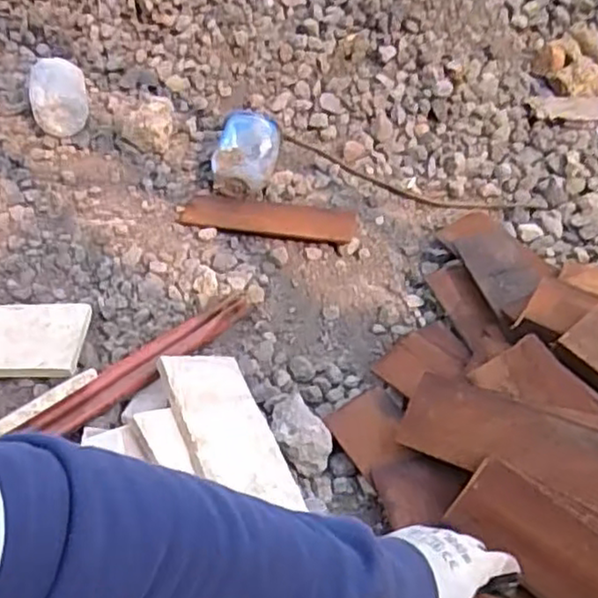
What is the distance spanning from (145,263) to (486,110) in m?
0.595

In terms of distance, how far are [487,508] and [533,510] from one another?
0.125 ft

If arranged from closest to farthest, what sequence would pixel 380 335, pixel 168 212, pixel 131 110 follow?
1. pixel 380 335
2. pixel 168 212
3. pixel 131 110

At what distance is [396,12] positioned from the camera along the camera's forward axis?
117.4 cm

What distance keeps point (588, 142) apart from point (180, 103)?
640 millimetres

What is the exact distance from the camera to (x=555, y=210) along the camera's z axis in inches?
39.37

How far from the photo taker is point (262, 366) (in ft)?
2.620

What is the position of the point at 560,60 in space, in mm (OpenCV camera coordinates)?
(434, -399, 1219)

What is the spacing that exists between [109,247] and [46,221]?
120 millimetres

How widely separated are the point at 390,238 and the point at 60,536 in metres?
0.751

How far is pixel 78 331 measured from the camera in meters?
0.764

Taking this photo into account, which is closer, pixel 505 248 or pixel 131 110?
pixel 505 248

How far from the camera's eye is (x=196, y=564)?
0.338m

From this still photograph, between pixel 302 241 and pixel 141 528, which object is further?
pixel 302 241

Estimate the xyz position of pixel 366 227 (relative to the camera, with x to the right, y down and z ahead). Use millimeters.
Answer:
(92, -99, 986)

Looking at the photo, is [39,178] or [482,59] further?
[482,59]

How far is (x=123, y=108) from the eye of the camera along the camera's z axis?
1.136 metres

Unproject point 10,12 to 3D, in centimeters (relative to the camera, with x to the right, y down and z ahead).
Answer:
(-55.7, -54.7, 130.1)

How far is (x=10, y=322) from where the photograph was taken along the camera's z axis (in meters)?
0.800

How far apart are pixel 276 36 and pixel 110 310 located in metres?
0.620

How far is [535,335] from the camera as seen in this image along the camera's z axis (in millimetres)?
731

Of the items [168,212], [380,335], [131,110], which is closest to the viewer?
[380,335]

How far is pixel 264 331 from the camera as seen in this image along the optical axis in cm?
84.0
